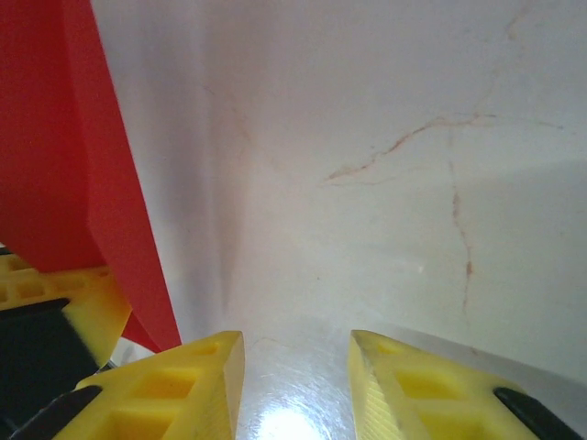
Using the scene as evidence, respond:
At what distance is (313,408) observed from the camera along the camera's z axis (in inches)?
6.03

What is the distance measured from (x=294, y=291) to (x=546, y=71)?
99 mm

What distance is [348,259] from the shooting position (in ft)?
0.365

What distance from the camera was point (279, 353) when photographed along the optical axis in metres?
0.158

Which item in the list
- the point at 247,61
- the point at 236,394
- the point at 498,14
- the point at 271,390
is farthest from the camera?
the point at 271,390

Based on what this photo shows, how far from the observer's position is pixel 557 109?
64 millimetres

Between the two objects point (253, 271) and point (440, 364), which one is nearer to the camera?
point (440, 364)

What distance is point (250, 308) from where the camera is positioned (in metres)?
0.162

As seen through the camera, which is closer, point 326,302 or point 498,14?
point 498,14

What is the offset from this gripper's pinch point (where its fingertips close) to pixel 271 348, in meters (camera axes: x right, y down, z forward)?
(-0.010, 0.024, 0.067)

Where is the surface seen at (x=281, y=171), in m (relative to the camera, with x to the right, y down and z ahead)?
(-0.003, -0.016, 0.120)

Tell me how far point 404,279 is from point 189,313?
15.4cm

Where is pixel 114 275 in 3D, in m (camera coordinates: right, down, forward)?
(-0.072, 0.022, 0.146)

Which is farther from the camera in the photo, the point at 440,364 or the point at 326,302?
the point at 326,302

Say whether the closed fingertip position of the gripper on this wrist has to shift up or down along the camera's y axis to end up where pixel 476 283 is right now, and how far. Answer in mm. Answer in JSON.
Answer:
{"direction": "up", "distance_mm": 18}

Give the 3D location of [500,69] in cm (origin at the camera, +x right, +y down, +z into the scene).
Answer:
(4.0, -2.9, 6.8)

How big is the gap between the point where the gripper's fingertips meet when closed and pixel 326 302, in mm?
33

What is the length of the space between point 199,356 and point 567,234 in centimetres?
7.8

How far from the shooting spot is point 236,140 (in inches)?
5.16

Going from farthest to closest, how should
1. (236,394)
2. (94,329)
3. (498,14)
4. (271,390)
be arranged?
(271,390)
(94,329)
(236,394)
(498,14)

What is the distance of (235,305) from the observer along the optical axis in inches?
6.77

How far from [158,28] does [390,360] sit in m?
0.146

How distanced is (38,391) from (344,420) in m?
0.114

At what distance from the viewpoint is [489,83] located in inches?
2.77

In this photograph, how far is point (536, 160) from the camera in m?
0.069

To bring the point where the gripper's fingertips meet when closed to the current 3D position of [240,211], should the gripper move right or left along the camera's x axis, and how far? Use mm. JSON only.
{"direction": "left", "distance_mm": 22}

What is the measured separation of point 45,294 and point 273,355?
0.094 meters
